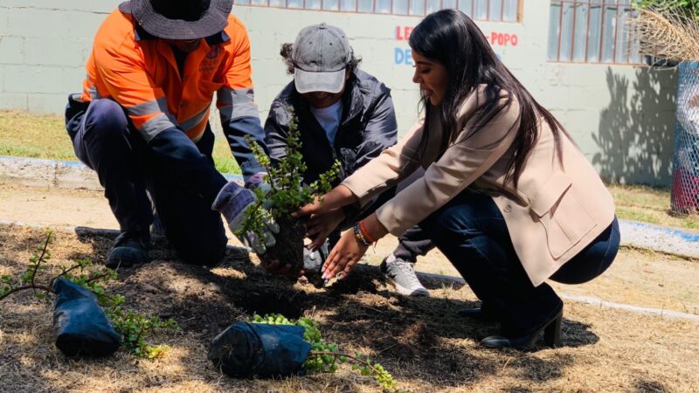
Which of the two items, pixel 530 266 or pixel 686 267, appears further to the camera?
pixel 686 267

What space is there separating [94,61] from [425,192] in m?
1.86

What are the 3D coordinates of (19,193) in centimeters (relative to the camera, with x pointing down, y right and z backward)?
(-2, -252, -653)

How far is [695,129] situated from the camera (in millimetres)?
7977

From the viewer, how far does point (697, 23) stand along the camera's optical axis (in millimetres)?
8766

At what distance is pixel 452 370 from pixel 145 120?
70.9 inches

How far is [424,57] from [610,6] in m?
7.19

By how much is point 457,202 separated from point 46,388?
67.7 inches

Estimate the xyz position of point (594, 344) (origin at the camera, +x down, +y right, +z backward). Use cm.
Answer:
(65, 107, -373)

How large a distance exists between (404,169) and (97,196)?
3.82 m

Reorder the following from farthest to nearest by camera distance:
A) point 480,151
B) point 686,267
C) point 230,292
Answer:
1. point 686,267
2. point 230,292
3. point 480,151

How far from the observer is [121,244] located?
436 cm

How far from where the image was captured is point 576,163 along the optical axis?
11.1 ft

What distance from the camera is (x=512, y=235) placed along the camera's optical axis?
3.34 m

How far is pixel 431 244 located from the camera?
14.9 feet

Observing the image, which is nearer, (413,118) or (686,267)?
(686,267)

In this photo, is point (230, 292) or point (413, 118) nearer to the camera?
point (230, 292)

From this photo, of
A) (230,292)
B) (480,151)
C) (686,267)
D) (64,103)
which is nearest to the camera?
(480,151)

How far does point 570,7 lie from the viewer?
31.8ft

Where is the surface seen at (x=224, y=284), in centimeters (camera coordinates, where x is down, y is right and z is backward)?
(42, -59, -405)

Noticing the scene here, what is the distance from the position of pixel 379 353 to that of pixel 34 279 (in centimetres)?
160

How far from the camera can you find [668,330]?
404 centimetres

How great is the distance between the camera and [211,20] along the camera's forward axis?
13.2 ft
